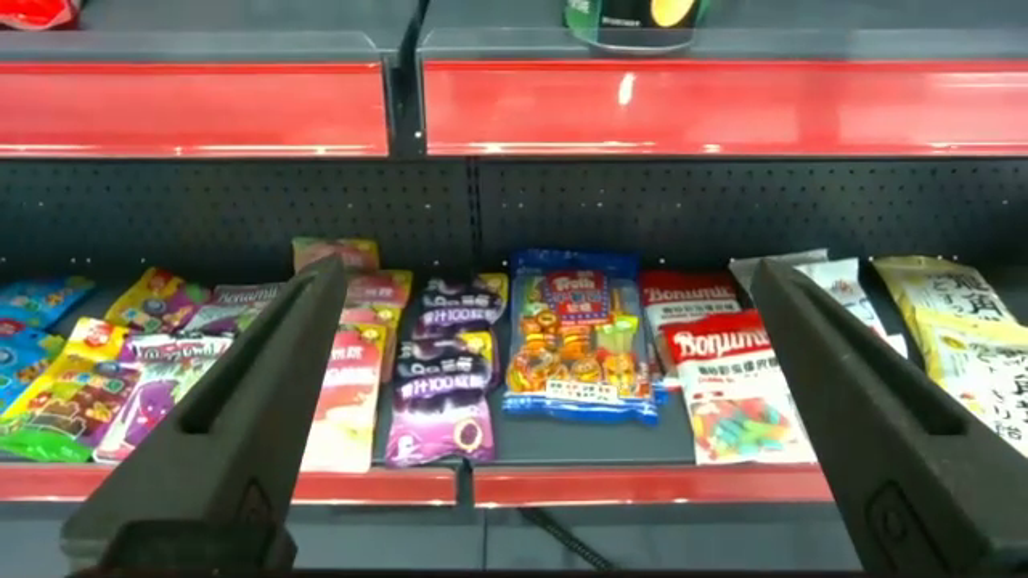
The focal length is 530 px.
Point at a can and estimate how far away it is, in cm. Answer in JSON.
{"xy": [630, 26], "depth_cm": 22.3}
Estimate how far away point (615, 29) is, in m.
0.226
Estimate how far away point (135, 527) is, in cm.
6.3
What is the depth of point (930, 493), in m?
0.070
